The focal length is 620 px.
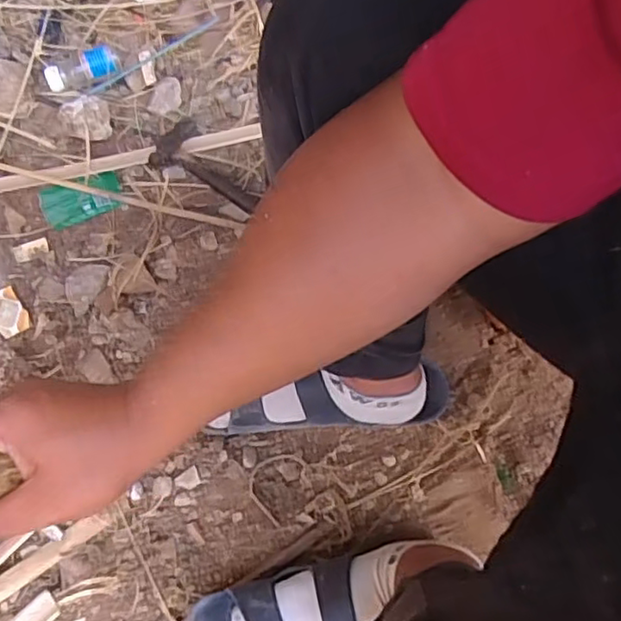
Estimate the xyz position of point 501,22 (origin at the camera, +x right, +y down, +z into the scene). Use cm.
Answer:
(7.9, -12.3, 26.1)

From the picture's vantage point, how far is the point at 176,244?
0.72m

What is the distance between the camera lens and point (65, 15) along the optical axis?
75.0 cm

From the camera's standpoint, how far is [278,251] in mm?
312

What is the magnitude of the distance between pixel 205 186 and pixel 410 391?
0.34 meters

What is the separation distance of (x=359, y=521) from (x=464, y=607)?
372mm

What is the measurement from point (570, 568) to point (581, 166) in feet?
0.59

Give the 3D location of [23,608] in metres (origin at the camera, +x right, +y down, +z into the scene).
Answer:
(-0.283, 0.287, 0.603)

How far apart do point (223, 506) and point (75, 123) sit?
480 mm

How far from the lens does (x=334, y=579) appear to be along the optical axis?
583 millimetres

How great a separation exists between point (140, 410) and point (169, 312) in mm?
363

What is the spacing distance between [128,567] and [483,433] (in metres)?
0.39

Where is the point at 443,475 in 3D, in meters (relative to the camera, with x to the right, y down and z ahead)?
(0.132, 0.167, 0.692)

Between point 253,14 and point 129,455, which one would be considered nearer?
point 129,455

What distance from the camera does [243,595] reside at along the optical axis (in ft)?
1.92

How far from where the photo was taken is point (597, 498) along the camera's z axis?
34.6 centimetres

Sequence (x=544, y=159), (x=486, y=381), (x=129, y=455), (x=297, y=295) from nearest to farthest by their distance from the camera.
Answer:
(x=544, y=159) → (x=297, y=295) → (x=129, y=455) → (x=486, y=381)

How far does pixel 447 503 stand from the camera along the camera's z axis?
2.271 feet

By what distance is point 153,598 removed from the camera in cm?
61.2

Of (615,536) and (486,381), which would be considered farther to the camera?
(486,381)

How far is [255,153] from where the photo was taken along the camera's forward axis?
2.548ft

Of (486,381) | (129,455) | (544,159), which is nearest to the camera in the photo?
(544,159)
